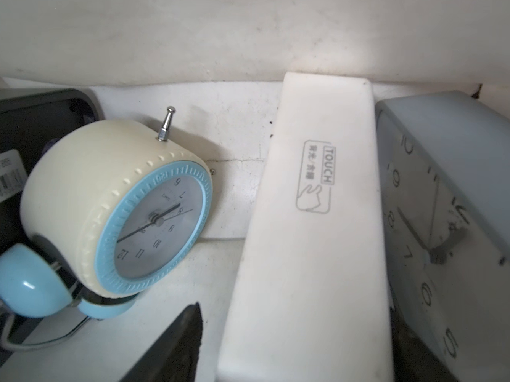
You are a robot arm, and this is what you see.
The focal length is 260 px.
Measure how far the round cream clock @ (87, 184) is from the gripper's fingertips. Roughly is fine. 102 mm
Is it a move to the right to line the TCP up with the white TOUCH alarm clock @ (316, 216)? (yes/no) Yes
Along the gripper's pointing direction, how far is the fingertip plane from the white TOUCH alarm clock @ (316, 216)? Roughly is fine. 12 mm
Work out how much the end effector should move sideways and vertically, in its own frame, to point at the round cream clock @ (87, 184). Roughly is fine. Left by 90 mm / up by 31 mm
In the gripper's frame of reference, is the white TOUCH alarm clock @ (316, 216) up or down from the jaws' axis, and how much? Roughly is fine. Up by 33 mm
